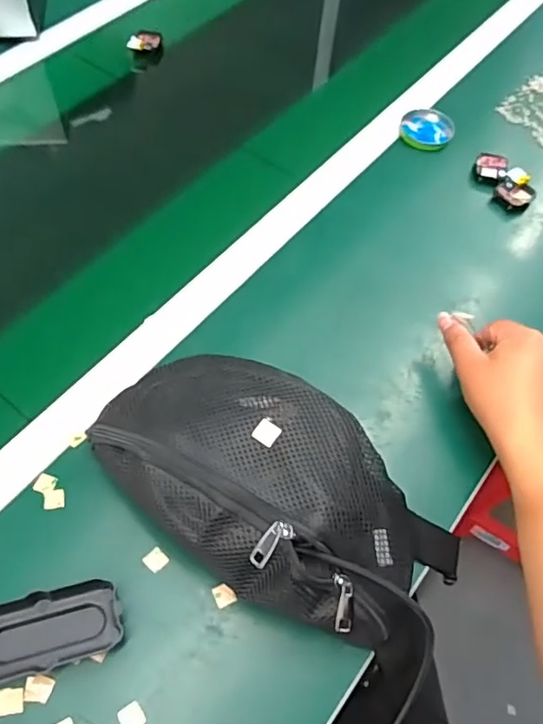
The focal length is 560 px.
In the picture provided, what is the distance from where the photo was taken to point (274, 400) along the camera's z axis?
1.354 feet

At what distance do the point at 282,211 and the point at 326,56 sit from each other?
0.925 m

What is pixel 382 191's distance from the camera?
2.260ft

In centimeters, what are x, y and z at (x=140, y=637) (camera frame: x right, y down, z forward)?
(-9.8, 20.6, 40.3)

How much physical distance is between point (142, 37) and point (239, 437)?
65.5 cm

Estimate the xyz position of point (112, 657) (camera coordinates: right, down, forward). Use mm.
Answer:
(-117, 216, 393)

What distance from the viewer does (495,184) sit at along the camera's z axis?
0.690m

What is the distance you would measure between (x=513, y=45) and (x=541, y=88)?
0.107 meters

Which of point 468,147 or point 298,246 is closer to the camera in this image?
point 298,246

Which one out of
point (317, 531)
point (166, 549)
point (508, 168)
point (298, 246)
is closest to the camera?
point (317, 531)

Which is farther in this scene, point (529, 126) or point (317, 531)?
point (529, 126)

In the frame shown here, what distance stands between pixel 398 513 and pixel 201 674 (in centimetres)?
18.7

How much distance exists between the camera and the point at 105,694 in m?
0.380

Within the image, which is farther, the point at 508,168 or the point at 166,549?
the point at 508,168

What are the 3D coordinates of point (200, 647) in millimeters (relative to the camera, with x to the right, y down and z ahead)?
(-53, 212, 400)

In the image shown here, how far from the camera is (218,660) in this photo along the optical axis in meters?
0.397

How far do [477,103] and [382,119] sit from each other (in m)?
0.142

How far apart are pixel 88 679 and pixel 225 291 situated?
1.205 feet

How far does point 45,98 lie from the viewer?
0.860 m

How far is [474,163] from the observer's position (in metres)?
0.713

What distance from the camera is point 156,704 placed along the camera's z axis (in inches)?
14.94

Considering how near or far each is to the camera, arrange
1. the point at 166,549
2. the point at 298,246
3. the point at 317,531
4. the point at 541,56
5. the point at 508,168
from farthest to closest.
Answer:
the point at 541,56 > the point at 508,168 > the point at 298,246 > the point at 166,549 > the point at 317,531

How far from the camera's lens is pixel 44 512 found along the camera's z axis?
1.471ft
